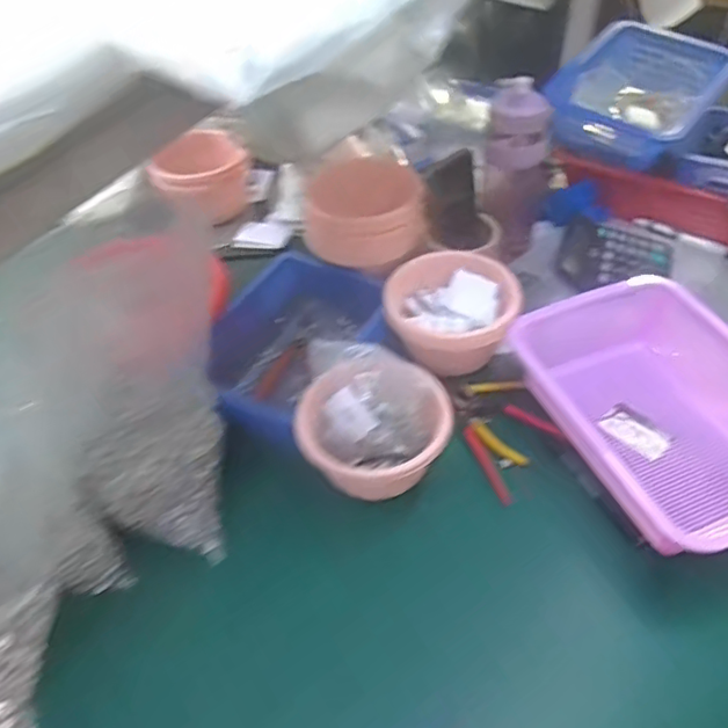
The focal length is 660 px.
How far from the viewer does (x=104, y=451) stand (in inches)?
26.33

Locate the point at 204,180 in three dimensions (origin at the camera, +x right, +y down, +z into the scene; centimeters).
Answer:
(-24.8, -28.6, 102.2)

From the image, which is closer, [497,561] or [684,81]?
[497,561]

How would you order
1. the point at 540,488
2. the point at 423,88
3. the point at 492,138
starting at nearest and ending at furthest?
the point at 540,488 → the point at 492,138 → the point at 423,88

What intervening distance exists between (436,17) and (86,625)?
1.915 ft

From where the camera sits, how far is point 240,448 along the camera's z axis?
69.3 cm

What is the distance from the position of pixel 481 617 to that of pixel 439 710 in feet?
0.306

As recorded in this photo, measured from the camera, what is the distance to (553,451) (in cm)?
70.9

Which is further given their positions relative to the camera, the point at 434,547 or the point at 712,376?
the point at 712,376

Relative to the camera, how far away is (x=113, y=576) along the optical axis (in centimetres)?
64.1

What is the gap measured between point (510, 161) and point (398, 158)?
0.684 feet

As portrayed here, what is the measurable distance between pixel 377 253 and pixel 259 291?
172 millimetres

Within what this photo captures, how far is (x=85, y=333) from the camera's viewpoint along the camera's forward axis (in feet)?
2.057

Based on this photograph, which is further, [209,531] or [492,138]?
[492,138]

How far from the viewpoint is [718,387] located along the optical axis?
0.732m

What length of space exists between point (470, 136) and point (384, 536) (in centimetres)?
73.2

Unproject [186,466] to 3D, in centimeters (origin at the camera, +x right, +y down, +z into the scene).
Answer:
(-17.9, 10.3, 65.8)

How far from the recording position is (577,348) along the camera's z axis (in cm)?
84.2

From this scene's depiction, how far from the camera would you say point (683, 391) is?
2.547 ft

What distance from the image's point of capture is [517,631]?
0.652 m

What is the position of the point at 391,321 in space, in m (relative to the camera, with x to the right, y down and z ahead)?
(0.032, -0.050, 0.767)

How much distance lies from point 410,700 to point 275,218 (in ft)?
2.347

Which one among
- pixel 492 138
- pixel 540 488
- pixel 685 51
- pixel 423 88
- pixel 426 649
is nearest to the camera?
pixel 426 649
